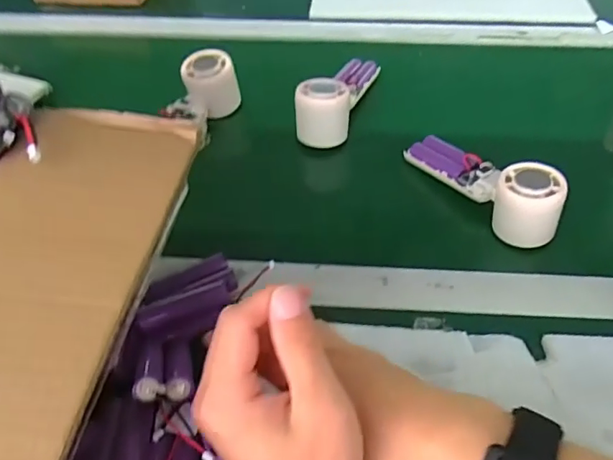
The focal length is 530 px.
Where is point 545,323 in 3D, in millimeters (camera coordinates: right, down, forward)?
(183, 72, 392)

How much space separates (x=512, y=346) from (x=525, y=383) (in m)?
0.030

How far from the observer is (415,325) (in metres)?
0.402

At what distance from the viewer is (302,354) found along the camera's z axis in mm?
231

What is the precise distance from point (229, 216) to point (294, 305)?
383 millimetres

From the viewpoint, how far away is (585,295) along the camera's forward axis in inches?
16.11

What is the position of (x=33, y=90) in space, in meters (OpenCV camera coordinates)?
(-0.308, -0.158, 0.616)

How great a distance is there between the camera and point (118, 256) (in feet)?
0.848

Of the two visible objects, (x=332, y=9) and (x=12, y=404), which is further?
(x=332, y=9)

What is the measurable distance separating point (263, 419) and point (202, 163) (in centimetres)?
42.0

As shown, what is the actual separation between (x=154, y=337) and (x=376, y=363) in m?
0.168

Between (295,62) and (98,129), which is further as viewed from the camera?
(295,62)

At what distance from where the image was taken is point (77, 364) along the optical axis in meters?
0.221

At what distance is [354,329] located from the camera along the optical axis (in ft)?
1.281

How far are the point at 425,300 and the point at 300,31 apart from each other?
455 mm

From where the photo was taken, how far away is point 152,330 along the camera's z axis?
1.260ft

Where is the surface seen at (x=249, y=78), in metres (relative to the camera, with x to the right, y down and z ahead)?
(-0.073, -0.196, 0.686)

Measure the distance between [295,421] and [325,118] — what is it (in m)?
0.373

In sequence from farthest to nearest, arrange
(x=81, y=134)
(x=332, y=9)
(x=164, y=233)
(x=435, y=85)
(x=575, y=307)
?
(x=332, y=9)
(x=435, y=85)
(x=575, y=307)
(x=81, y=134)
(x=164, y=233)

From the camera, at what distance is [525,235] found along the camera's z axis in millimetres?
440

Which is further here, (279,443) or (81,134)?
(81,134)

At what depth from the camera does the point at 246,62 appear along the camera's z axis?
70.0cm

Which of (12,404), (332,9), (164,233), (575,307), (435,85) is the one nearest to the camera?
(12,404)
